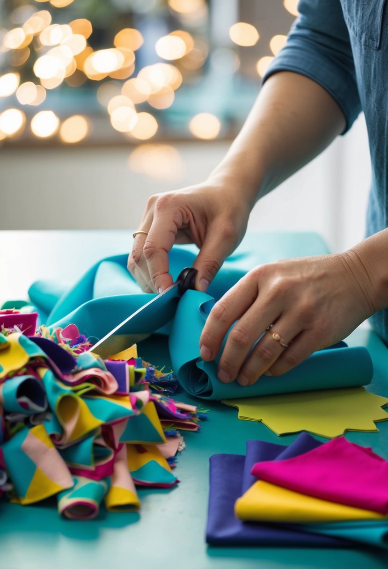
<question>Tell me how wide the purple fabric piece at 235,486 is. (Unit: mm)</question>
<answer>It measures about 129 mm.</answer>
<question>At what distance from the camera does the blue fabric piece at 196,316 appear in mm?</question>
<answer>The camera is 1069 mm from the blue fabric piece at 196,316.</answer>
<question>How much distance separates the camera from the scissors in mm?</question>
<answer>I'd say 1098 mm.</answer>
